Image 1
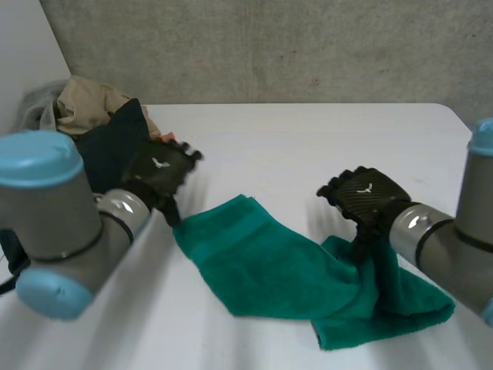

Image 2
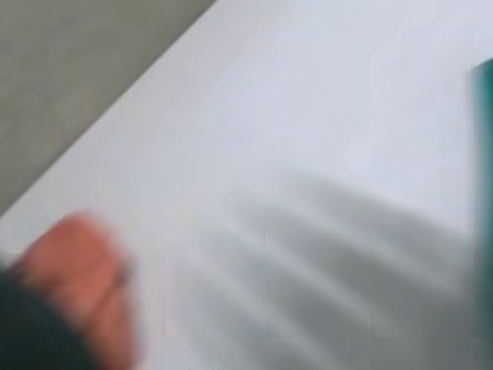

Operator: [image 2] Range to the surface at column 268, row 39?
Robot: The depth of the surface at column 268, row 39 is 50.2 cm.
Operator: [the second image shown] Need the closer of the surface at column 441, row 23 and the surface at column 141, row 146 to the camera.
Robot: Looking at the surface at column 441, row 23 and the surface at column 141, row 146, the camera sits closer to the surface at column 441, row 23.
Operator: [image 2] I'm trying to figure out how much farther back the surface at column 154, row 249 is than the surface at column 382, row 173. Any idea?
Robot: Measured from the camera, the surface at column 154, row 249 sits behind the surface at column 382, row 173 by 9.0 cm.
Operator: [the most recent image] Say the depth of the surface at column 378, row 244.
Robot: The estimated depth of the surface at column 378, row 244 from the camera is 27.0 cm.
